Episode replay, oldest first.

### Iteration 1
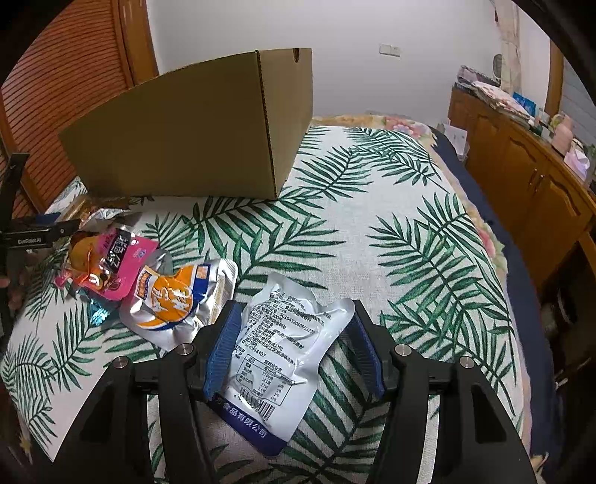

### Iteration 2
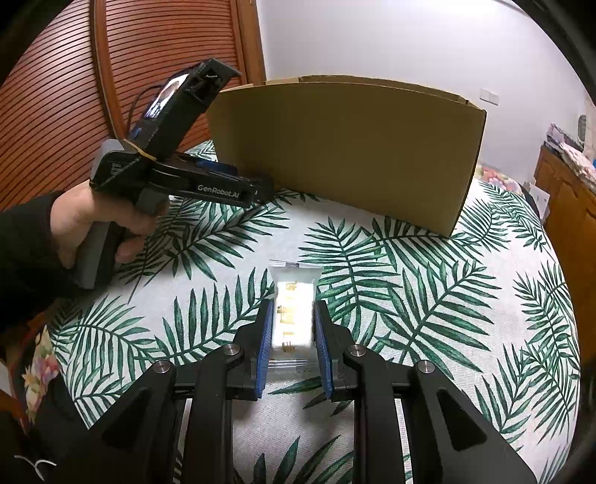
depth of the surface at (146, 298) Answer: Approximately 0.164m
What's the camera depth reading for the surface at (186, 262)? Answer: Approximately 0.191m
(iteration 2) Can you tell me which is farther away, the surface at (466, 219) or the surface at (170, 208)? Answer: The surface at (170, 208)
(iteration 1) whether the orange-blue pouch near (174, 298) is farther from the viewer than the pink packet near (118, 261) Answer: No
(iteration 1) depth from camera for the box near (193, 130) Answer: Approximately 0.150m
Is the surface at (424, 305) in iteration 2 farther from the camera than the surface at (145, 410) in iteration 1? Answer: Yes
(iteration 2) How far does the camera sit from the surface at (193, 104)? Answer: Approximately 0.128m
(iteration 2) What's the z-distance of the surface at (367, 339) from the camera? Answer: Approximately 0.128m
